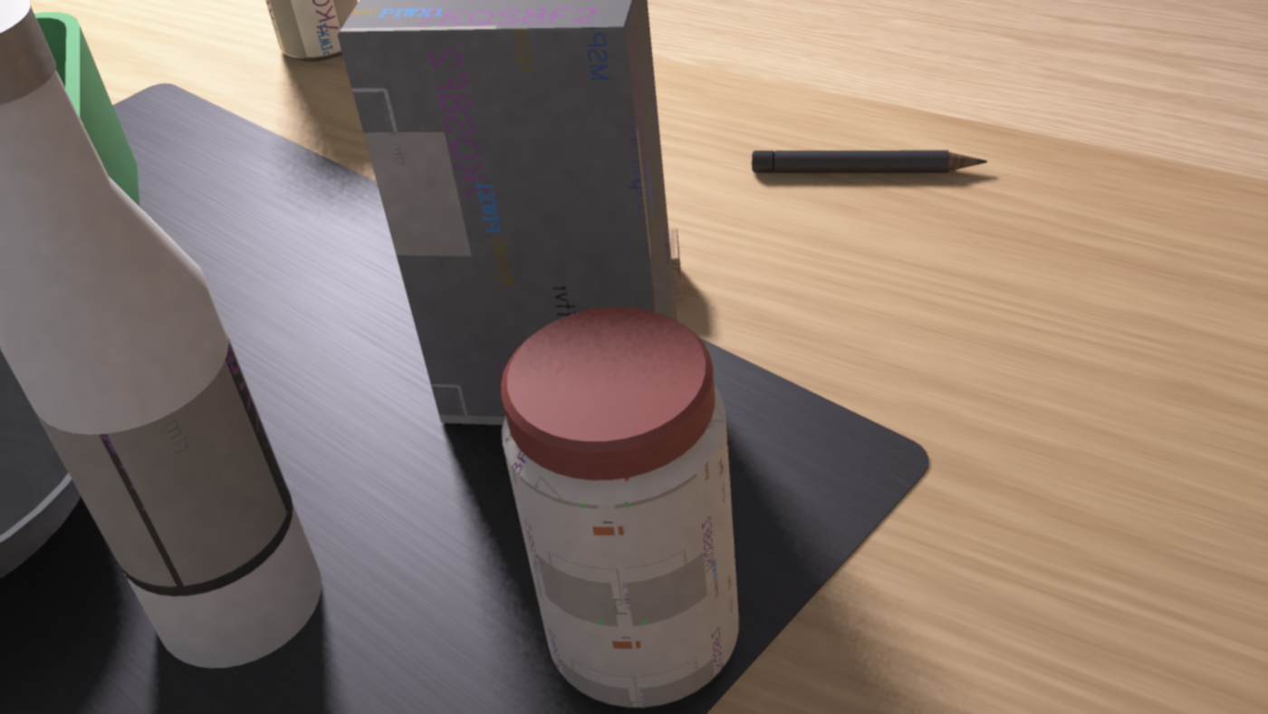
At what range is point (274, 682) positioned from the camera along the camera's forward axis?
17.54 inches

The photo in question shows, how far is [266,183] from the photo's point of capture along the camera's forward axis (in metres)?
0.686

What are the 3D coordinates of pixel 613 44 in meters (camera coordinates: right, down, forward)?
(-0.006, -0.098, 0.407)

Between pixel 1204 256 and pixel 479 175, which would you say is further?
pixel 1204 256

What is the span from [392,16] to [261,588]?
195 mm

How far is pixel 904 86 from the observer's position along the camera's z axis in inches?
72.88

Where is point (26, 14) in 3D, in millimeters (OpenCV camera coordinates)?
(-151, -85, 322)

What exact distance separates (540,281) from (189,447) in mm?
142

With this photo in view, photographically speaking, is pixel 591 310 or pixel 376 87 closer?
pixel 591 310

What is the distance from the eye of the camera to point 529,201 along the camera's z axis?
0.452 meters

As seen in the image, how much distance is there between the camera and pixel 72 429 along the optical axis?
0.377m

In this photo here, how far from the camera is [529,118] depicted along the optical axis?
429 mm

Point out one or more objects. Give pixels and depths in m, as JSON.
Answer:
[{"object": "marker", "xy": [859, 161], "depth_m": 0.636}, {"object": "box", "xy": [511, 172], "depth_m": 0.445}]

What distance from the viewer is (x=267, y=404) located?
554 millimetres

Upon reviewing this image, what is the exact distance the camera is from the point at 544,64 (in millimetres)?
415

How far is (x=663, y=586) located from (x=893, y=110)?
38.4cm

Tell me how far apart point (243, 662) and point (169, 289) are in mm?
150

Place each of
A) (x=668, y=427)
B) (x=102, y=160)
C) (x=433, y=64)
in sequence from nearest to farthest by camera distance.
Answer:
(x=668, y=427) < (x=433, y=64) < (x=102, y=160)
